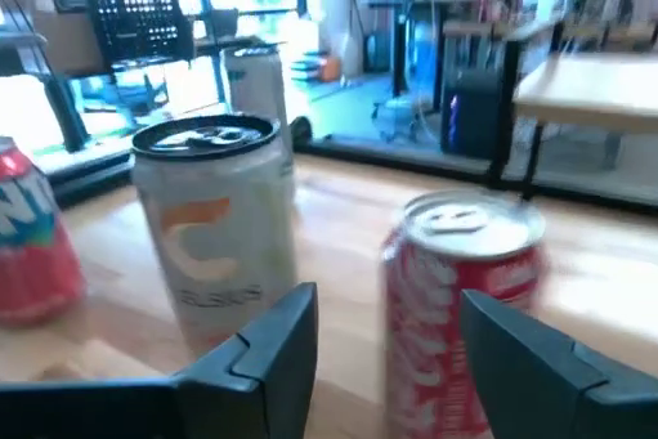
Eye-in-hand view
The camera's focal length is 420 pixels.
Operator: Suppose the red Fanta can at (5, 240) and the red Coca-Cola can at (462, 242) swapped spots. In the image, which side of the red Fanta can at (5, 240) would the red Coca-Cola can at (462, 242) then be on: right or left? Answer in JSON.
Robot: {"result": "left"}
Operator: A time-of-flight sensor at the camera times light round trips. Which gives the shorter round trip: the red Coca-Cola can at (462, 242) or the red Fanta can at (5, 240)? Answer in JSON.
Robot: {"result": "the red Coca-Cola can"}
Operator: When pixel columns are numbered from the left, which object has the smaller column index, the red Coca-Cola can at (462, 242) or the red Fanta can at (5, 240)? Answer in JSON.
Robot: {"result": "the red Fanta can"}
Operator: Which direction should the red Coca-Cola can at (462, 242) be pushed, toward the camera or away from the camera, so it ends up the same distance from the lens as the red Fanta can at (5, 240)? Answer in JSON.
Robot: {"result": "away from the camera"}
